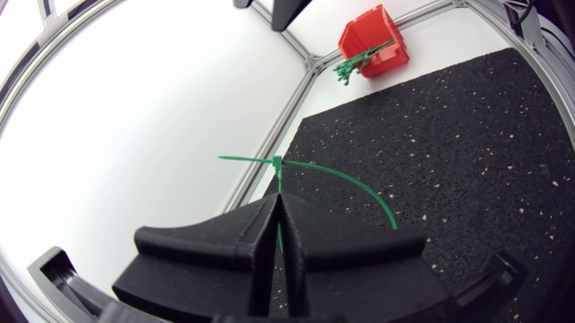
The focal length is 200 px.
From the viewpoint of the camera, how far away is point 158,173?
1.453ft

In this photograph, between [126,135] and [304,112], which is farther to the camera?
[304,112]

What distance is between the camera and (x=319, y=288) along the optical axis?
1.26 inches

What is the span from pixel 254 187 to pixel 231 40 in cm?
51.2

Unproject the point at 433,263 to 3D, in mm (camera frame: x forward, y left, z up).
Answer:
(131, -151, -114)

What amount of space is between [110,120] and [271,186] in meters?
0.44

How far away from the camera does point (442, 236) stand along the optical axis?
0.14m

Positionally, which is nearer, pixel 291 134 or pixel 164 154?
pixel 164 154

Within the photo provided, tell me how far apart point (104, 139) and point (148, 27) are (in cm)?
36.8

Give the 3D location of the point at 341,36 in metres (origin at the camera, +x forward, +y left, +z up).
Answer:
(0.474, -0.170, 0.297)

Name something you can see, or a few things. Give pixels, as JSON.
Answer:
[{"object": "looped tie", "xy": [360, 185]}]

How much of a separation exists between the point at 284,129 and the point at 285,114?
0.178 feet

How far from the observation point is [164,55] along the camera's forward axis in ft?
1.61

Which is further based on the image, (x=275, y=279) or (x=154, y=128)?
(x=154, y=128)

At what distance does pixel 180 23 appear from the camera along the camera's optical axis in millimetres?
530

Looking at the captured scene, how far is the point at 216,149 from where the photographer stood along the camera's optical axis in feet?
1.83

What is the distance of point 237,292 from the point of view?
0.03 meters

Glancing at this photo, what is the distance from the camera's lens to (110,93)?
1.252ft
